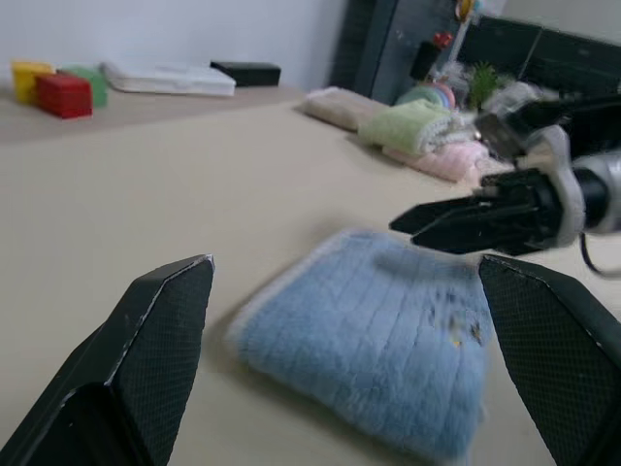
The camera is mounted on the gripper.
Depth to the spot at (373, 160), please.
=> 55cm.
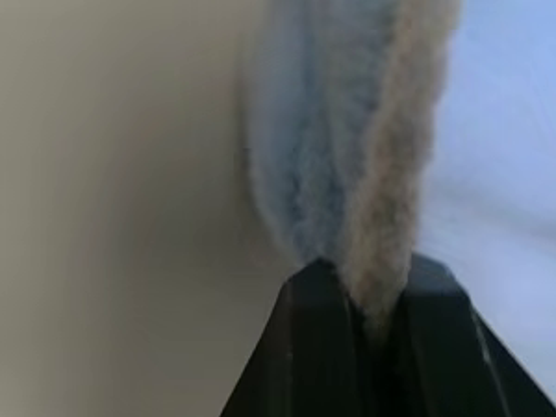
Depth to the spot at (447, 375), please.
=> 7cm.
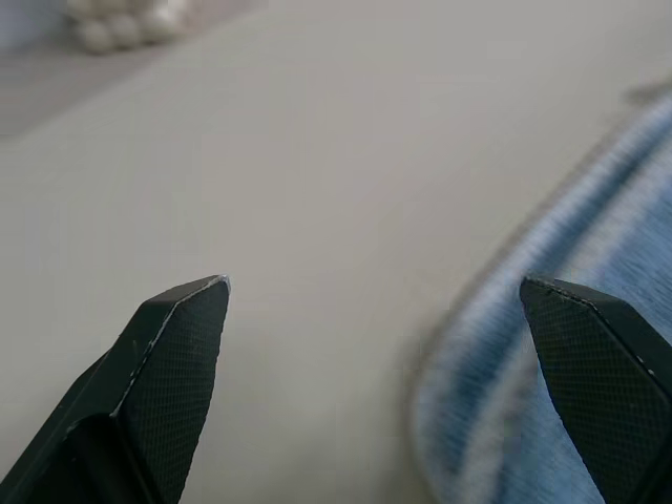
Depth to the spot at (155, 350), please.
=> 7cm.
